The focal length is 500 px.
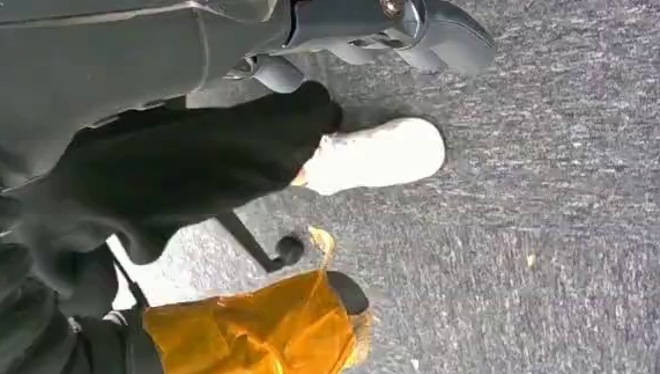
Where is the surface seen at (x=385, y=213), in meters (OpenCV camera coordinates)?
(0.096, 0.045, 0.848)

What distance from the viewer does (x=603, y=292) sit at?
62.4 cm

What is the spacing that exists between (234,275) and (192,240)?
17.9 cm

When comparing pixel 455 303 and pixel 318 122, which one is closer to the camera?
pixel 318 122

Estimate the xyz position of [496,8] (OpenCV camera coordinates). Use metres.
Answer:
(0.206, -0.220, 0.594)

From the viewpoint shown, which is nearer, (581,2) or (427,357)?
(581,2)

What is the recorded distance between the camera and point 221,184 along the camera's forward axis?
1.798ft

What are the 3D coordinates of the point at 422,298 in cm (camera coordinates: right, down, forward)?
(16.2, 19.3, 85.8)

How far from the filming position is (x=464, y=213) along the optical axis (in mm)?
735

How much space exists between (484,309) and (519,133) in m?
0.30

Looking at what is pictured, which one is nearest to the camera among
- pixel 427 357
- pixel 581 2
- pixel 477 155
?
pixel 581 2

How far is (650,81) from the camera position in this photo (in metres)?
0.51

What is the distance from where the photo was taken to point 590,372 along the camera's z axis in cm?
67.6

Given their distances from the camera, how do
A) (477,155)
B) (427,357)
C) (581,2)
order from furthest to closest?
(427,357), (477,155), (581,2)

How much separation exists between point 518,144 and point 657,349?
31.2cm

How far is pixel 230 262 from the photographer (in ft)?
4.11

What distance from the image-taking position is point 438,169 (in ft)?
2.42

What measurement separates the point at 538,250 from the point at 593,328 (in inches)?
4.98

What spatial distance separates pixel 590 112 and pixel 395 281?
45.8cm

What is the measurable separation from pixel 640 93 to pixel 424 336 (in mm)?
554

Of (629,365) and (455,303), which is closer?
(629,365)

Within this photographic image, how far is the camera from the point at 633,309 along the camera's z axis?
60.1 cm

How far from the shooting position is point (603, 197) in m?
0.58
